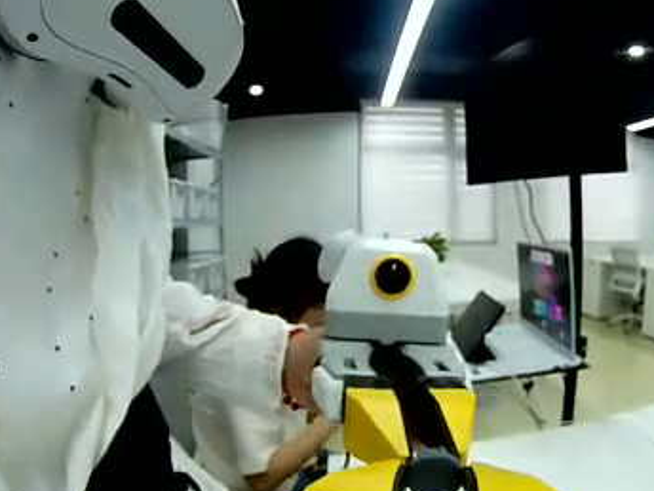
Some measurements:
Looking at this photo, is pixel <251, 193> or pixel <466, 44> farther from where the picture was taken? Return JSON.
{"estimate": "pixel <251, 193>"}
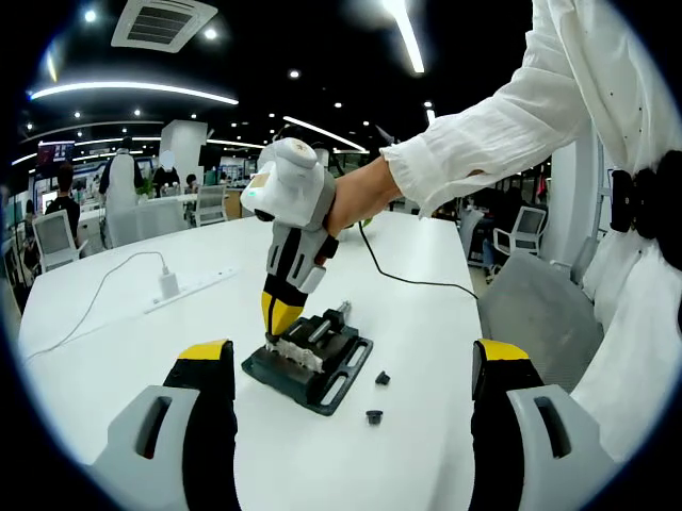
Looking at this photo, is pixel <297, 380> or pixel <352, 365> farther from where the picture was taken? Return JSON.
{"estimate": "pixel <352, 365>"}
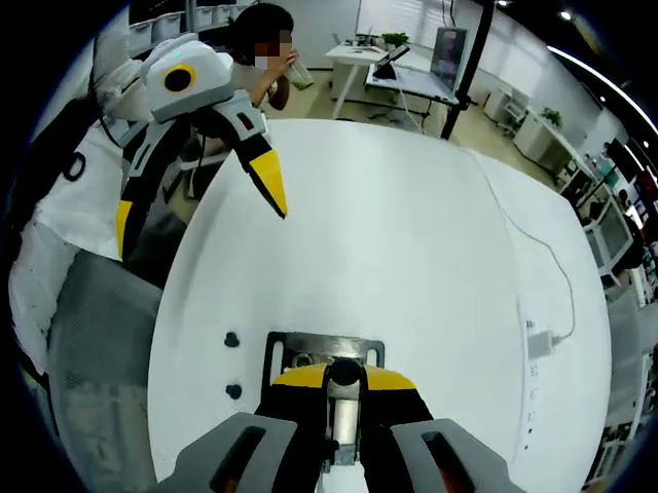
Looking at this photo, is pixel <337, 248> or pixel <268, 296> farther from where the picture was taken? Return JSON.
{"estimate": "pixel <337, 248>"}
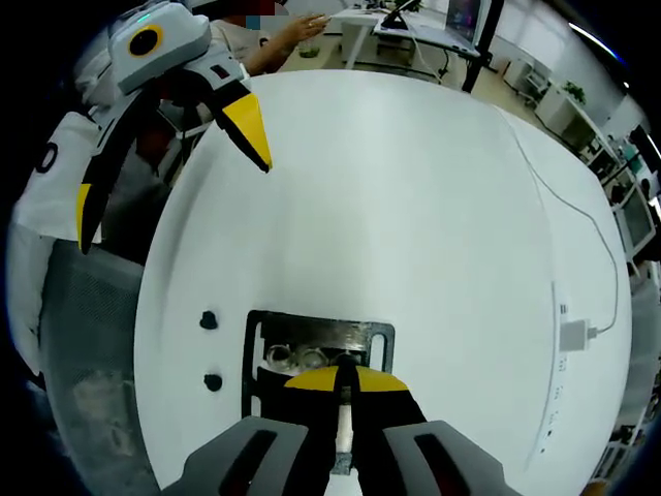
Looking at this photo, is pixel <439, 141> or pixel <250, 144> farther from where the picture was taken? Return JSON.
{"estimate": "pixel <439, 141>"}
